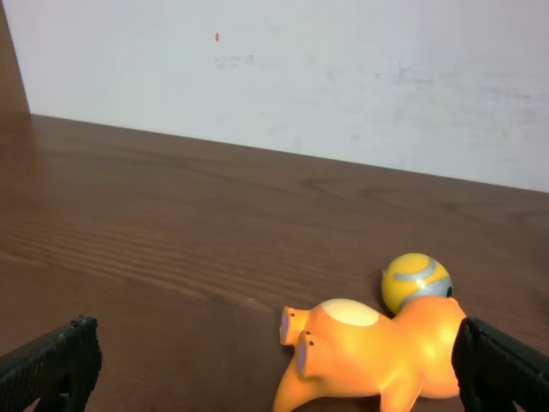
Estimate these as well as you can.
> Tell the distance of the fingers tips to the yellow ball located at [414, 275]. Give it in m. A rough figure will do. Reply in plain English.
Measured at the fingertips, my distance to the yellow ball located at [414, 275] is 0.24 m.
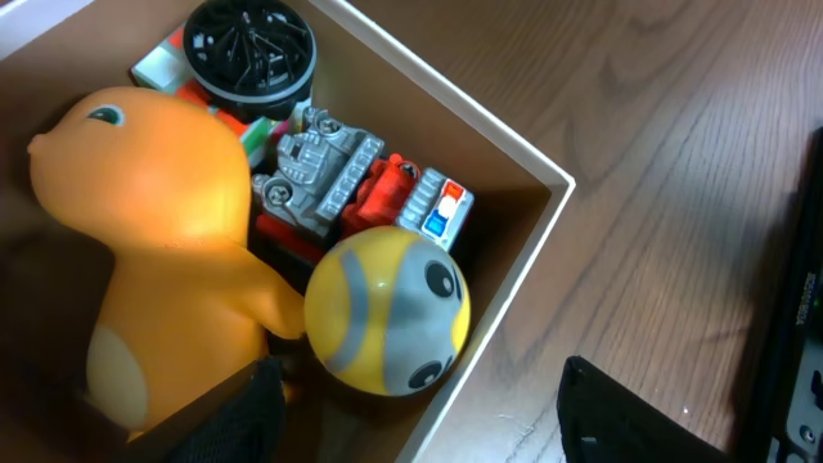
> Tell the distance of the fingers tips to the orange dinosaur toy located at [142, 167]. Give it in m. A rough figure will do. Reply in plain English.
Measured at the fingertips, my distance to the orange dinosaur toy located at [142, 167] is 0.12 m.
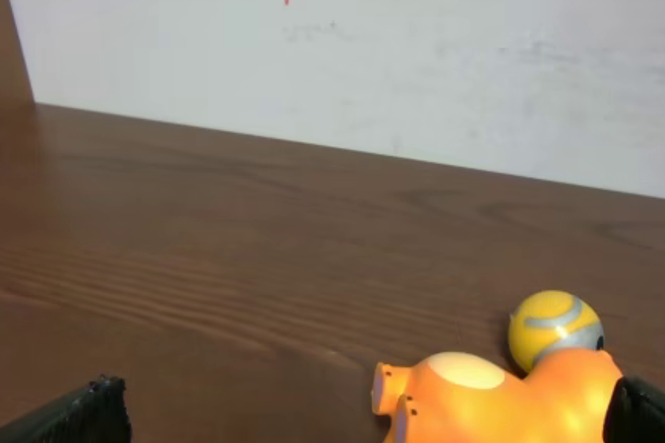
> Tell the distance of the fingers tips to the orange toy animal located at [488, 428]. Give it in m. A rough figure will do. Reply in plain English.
Measured at the fingertips, my distance to the orange toy animal located at [488, 428] is 0.15 m.
